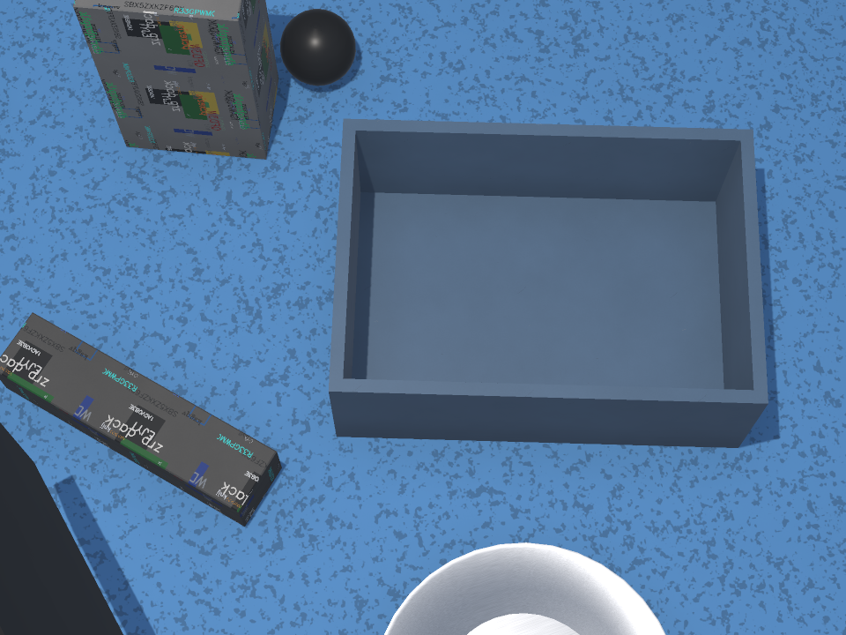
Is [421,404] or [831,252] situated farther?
[831,252]

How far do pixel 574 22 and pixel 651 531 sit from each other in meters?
0.36

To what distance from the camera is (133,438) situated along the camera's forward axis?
0.93 meters

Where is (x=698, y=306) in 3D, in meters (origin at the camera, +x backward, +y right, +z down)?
(-0.994, 0.178, -0.007)

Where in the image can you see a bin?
[547,284]

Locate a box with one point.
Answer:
[139,419]

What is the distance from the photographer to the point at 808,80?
3.471 feet

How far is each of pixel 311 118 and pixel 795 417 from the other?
37.7 centimetres

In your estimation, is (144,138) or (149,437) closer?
(149,437)

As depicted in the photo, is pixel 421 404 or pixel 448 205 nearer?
pixel 421 404

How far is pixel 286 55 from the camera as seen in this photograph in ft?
3.36

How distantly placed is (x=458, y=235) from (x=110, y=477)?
10.72 inches

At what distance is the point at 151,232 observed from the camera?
3.332 ft

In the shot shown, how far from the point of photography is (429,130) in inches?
37.12

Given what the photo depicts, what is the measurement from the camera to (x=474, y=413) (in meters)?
0.91

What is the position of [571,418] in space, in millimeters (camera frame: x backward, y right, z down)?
(-916, 88, 60)

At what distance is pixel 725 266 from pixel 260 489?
32.5 cm

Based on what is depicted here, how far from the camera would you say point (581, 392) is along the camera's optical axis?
34.71 inches

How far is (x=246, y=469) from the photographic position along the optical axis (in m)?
0.92
